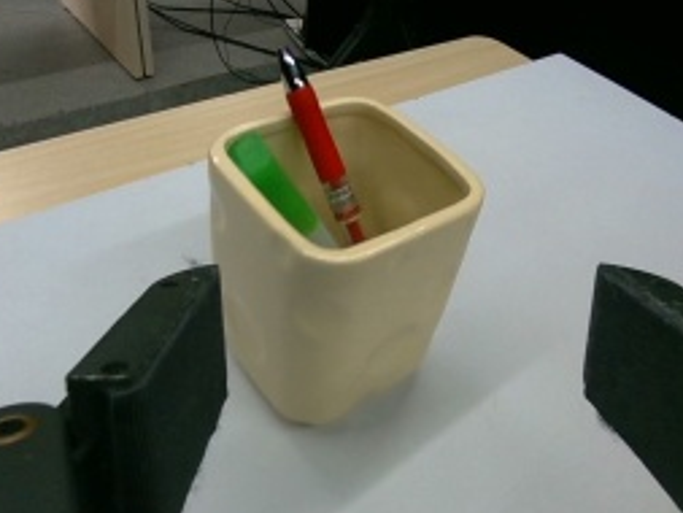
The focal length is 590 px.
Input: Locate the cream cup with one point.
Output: (344, 268)
